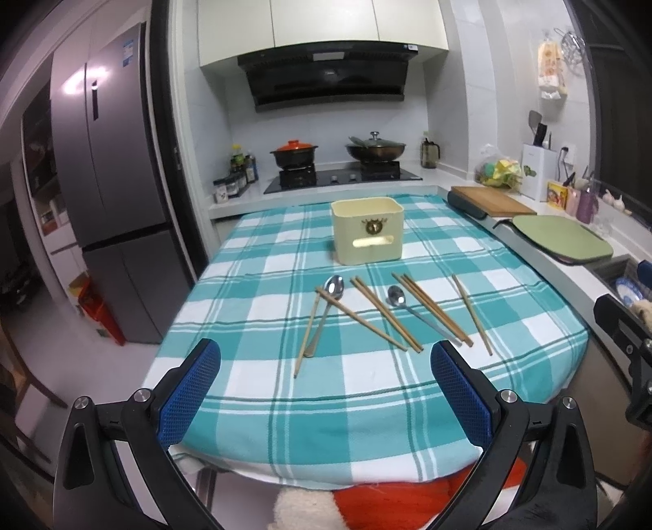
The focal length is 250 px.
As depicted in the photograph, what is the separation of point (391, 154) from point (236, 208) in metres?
0.767

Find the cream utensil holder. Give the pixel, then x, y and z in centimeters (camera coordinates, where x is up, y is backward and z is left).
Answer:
(368,229), at (8.8, -54.2, -9.7)

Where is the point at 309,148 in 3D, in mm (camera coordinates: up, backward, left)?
(594, -1128, 71)

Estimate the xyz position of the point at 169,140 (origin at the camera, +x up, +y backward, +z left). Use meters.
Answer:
(0.509, -0.757, 0.606)

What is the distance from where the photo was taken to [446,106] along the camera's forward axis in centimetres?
104.1

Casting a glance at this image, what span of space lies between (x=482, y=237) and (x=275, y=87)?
4.017ft

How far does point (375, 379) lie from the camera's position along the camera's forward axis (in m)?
0.318

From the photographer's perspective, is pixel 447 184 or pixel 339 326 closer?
pixel 339 326

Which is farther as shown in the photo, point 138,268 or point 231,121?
point 231,121

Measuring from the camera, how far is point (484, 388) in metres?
0.067

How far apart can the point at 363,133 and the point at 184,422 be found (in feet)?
5.250

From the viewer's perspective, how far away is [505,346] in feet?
1.040

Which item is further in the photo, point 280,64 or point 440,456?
point 280,64

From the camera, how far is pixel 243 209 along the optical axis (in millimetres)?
1007

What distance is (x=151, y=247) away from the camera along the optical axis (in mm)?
1010

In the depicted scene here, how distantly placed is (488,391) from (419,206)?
94.0 cm

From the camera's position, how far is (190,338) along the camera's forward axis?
0.418m

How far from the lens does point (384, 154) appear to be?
1.095 metres
